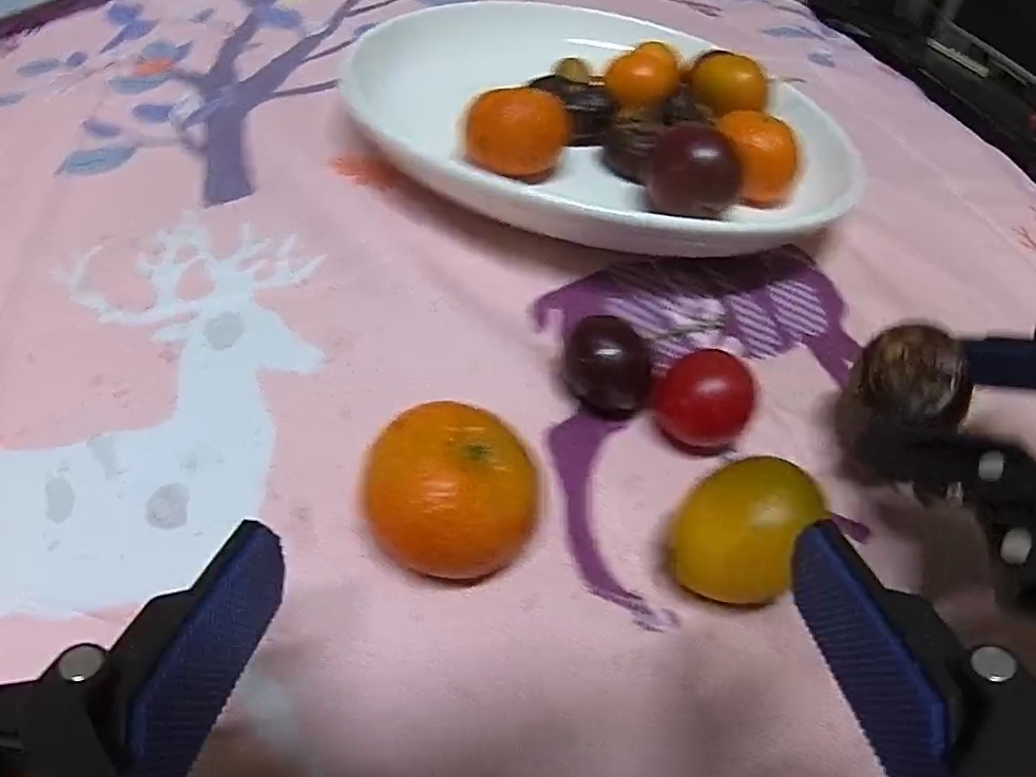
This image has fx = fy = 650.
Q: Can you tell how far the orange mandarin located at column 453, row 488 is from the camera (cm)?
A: 13.5 centimeters
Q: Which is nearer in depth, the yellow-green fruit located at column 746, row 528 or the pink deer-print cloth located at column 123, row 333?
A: the yellow-green fruit
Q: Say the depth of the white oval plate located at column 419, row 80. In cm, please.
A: 30.7 centimeters
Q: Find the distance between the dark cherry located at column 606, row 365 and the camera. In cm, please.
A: 18.0 centimeters
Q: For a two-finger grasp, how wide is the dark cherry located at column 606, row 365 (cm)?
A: 2.6 centimeters
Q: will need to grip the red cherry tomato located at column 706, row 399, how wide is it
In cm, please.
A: 2.9 centimeters
